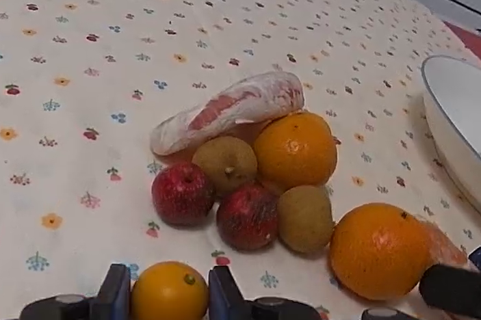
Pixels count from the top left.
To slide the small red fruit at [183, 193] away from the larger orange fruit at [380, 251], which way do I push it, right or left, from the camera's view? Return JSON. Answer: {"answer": "left"}
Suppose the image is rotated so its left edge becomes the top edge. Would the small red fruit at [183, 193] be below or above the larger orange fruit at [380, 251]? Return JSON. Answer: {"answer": "above"}
